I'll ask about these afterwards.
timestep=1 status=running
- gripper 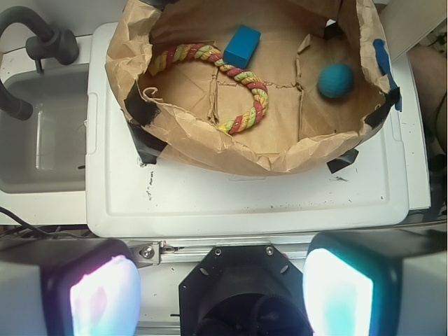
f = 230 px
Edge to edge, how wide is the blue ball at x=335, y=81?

My estimate is 4.0 centimeters.

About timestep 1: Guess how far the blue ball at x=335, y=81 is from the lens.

The depth is 25.8 centimeters.

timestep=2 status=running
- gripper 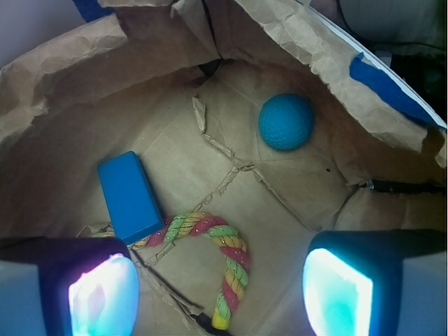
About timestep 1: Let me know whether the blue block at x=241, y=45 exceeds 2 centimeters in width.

Yes.

